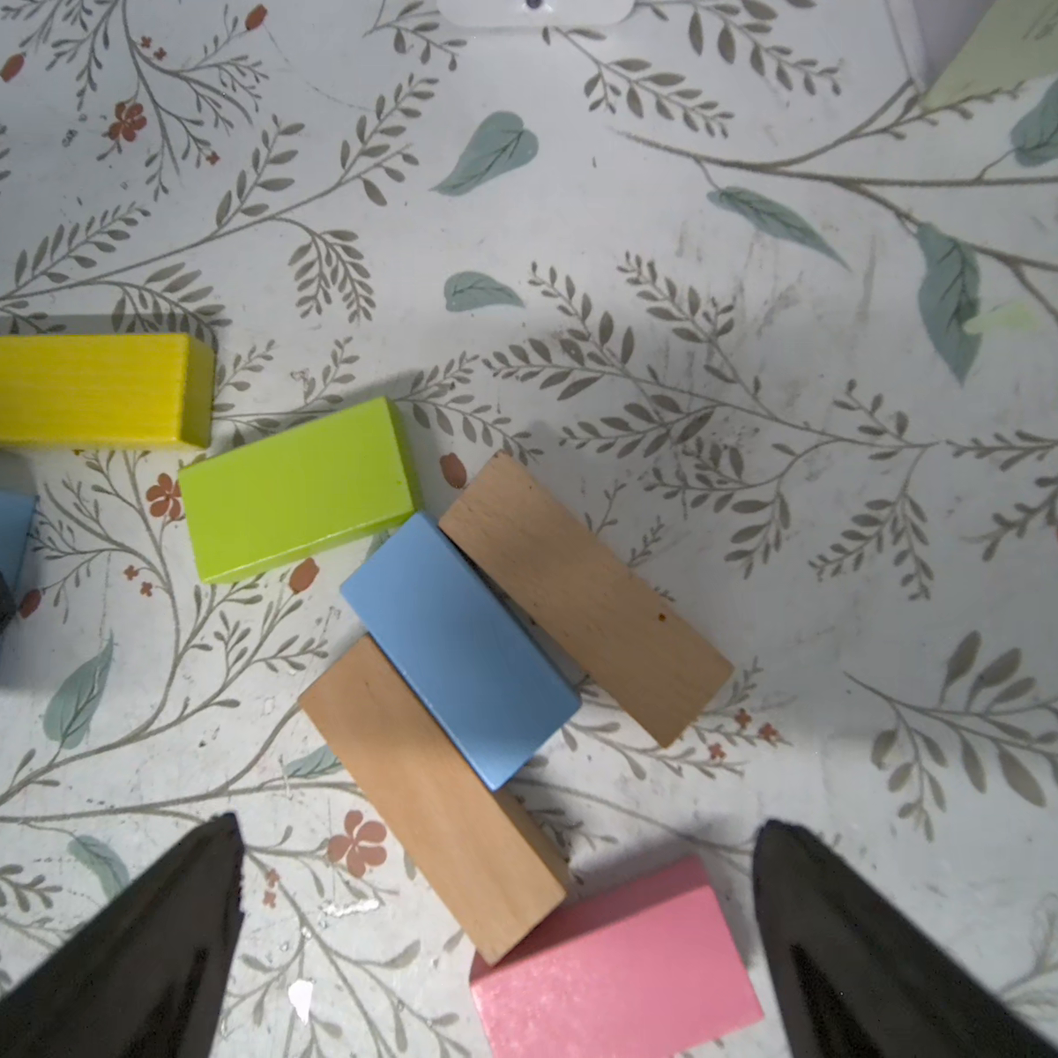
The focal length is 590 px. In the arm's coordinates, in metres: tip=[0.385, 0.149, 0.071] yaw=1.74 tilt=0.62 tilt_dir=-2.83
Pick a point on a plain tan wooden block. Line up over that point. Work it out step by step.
Plain tan wooden block: pixel (432, 797)
Going straight down, the gripper lands at: (534, 762)
Offset right in the image: about -0.024 m
Offset up in the image: about -0.005 m
Image right, in the arm's axes = (cos(yaw), sin(yaw)) = (cos(1.74), sin(1.74)) = (-0.168, 0.986)
Image up, in the arm's axes = (-sin(yaw), cos(yaw)) = (-0.986, -0.168)
Move = offset right * image right + offset up * image up = -0.024 * (-0.168, 0.986) + (-0.005) * (-0.986, -0.168) = (0.009, -0.023) m
Goal = tip + move = (0.385, 0.149) + (0.009, -0.023) = (0.394, 0.126) m
Distance to move = sqrt(0.009^2 + (-0.023)^2) = 0.025 m
Lined up already (within 0.02 m)? 0.025 >= 0.02, so no
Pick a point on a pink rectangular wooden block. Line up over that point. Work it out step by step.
Pink rectangular wooden block: pixel (614, 963)
Going straight down, the gripper lands at: (534, 762)
Offset right in the image: about 0.019 m
Offset up in the image: about -0.038 m
Image right, in the arm's axes = (cos(yaw), sin(yaw)) = (cos(1.74), sin(1.74)) = (-0.168, 0.986)
Image up, in the arm's axes = (-sin(yaw), cos(yaw)) = (-0.986, -0.168)
Move = offset right * image right + offset up * image up = 0.019 * (-0.168, 0.986) + (-0.038) * (-0.986, -0.168) = (0.034, 0.025) m
Goal = tip + move = (0.385, 0.149) + (0.034, 0.025) = (0.419, 0.174) m
Distance to move = sqrt(0.034^2 + 0.025^2) = 0.042 m
Lined up already (within 0.02 m)? 0.042 >= 0.02, so no
